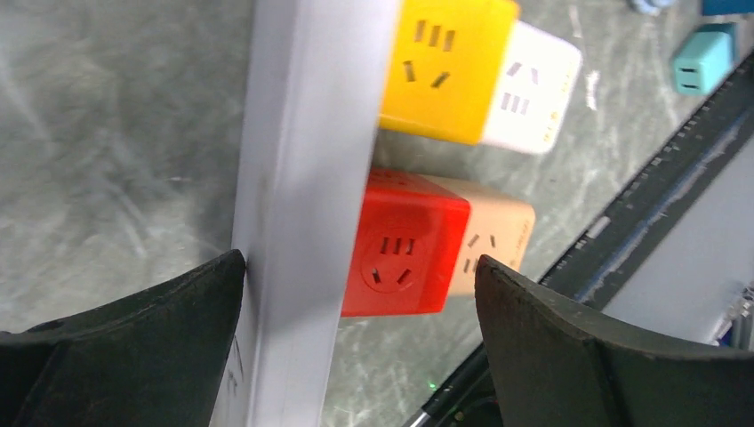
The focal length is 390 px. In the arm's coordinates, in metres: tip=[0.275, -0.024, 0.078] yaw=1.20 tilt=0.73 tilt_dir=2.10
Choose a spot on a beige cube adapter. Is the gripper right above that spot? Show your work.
Beige cube adapter: at (501, 218)
Spot straight below the gripper: (349, 251)
Gap right in the picture ~ 0.087 m
Gap up in the picture ~ -0.001 m
Picture right, in the arm's axes = (cos(yaw), sin(yaw)) = (cos(1.20), sin(1.20)) = (0.362, 0.932)
Picture up, in the arm's axes = (-sin(yaw), cos(yaw)) = (-0.932, 0.362)
Move = gap right * picture right + gap up * picture up = 0.087 * (0.362, 0.932) + (-0.001) * (-0.932, 0.362) = (0.032, 0.081) m
New position = tip + move = (0.275, -0.024) + (0.032, 0.081) = (0.307, 0.057) m
Length of the move = sqrt(0.032**2 + 0.081**2) = 0.087 m
Lined up (within 0.02 m)? 0.087 >= 0.02, so no
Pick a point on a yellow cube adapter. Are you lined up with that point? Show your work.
Yellow cube adapter: at (453, 31)
Spot straight below the gripper: (349, 251)
Gap right in the picture ~ 0.041 m
Gap up in the picture ~ 0.083 m
Picture right, in the arm's axes = (cos(yaw), sin(yaw)) = (cos(1.20), sin(1.20)) = (0.362, 0.932)
Picture up, in the arm's axes = (-sin(yaw), cos(yaw)) = (-0.932, 0.362)
Move = gap right * picture right + gap up * picture up = 0.041 * (0.362, 0.932) + 0.083 * (-0.932, 0.362) = (-0.063, 0.068) m
New position = tip + move = (0.275, -0.024) + (-0.063, 0.068) = (0.212, 0.044) m
Length of the move = sqrt((-0.063)**2 + 0.068**2) = 0.093 m
Lined up (within 0.02 m)? 0.093 >= 0.02, so no
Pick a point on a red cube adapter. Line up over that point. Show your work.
Red cube adapter: at (414, 213)
Spot straight below the gripper: (349, 251)
Gap right in the picture ~ 0.030 m
Gap up in the picture ~ 0.012 m
Picture right, in the arm's axes = (cos(yaw), sin(yaw)) = (cos(1.20), sin(1.20)) = (0.362, 0.932)
Picture up, in the arm's axes = (-sin(yaw), cos(yaw)) = (-0.932, 0.362)
Move = gap right * picture right + gap up * picture up = 0.030 * (0.362, 0.932) + 0.012 * (-0.932, 0.362) = (0.000, 0.032) m
New position = tip + move = (0.275, -0.024) + (0.000, 0.032) = (0.275, 0.008) m
Length of the move = sqrt(0.000**2 + 0.032**2) = 0.032 m
Lined up before the move (within 0.02 m)? 0.032 >= 0.02, so no
